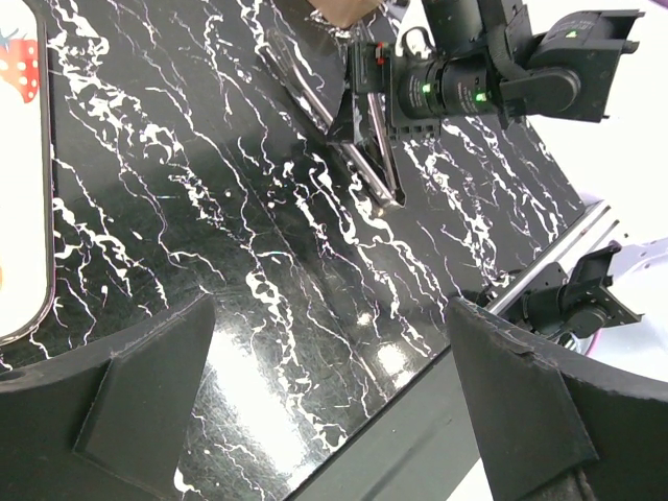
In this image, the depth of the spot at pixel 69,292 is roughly 0.359 m.
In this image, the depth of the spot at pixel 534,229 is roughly 0.634 m.
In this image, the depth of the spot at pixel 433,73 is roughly 0.386 m.
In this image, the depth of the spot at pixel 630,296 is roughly 0.431 m.
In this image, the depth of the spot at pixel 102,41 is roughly 0.435 m.
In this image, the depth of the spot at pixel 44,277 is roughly 0.345 m.
